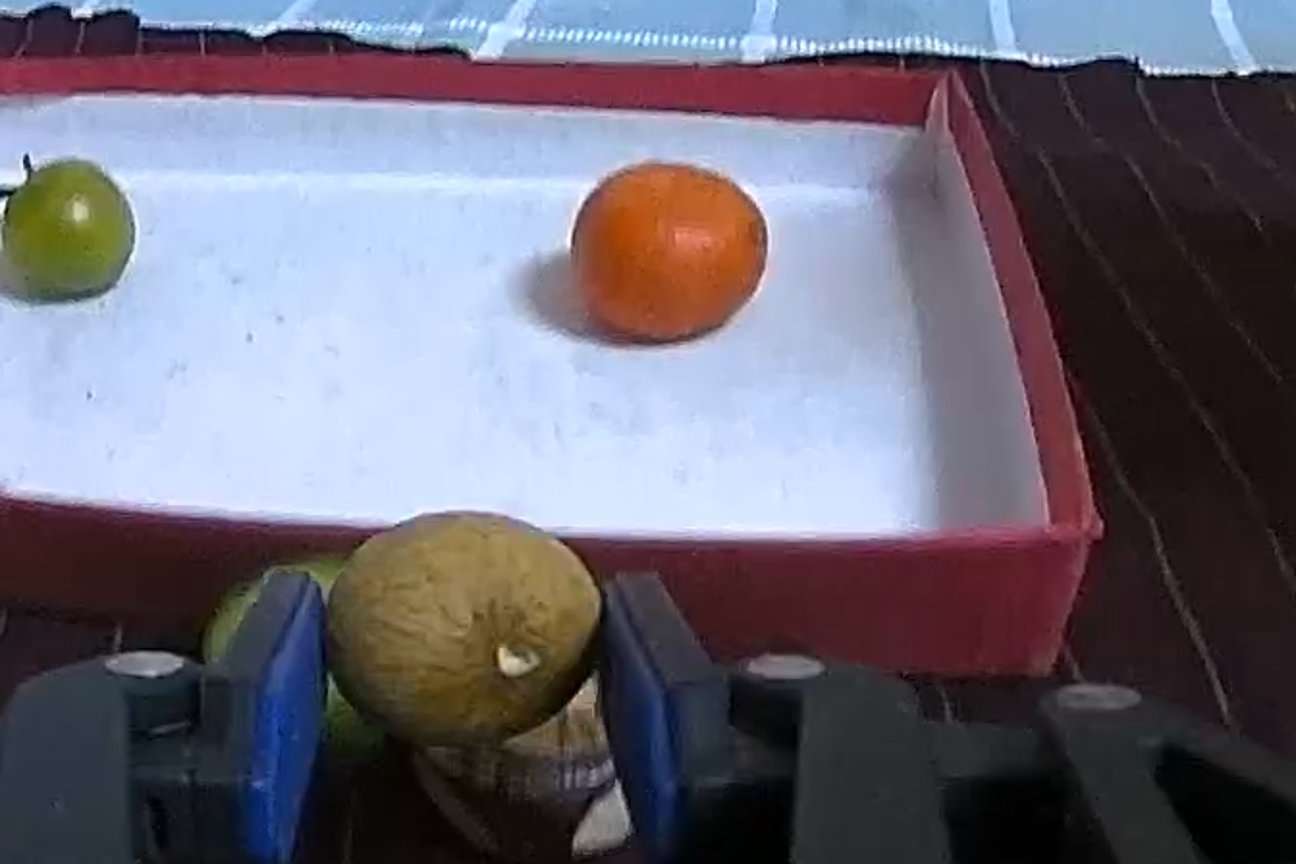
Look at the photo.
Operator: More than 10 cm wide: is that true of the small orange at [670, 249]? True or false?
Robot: false
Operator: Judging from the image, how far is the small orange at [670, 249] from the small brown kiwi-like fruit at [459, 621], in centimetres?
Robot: approximately 18.7 cm
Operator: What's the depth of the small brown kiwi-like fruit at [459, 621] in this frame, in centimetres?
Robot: approximately 13.2 cm
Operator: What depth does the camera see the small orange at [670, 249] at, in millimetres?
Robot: approximately 310 mm
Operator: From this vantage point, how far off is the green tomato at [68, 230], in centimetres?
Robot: approximately 34.8 cm
